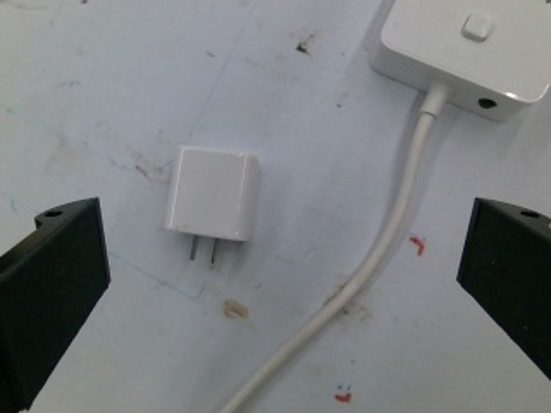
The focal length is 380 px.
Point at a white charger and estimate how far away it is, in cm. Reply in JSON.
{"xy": [214, 193], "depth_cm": 21.0}
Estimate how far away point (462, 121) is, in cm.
21.2
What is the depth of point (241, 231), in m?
0.21
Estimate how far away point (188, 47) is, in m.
0.24
